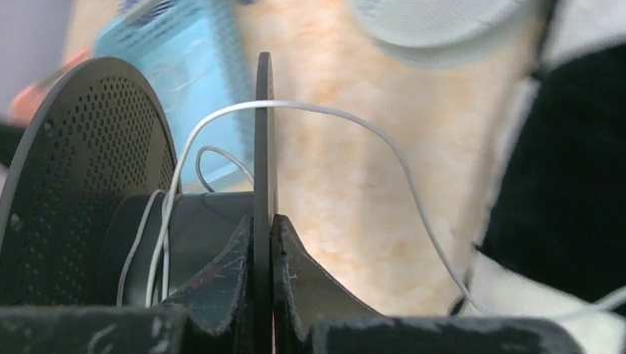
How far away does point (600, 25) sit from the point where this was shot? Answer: Somewhere near 28.3 cm.
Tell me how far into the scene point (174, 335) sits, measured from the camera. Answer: That's 3.3 cm.
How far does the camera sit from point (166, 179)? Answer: Approximately 22.6 cm.
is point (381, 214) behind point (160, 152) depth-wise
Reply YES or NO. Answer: YES
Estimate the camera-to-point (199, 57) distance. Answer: Point (199, 57) sits about 63.5 cm away.
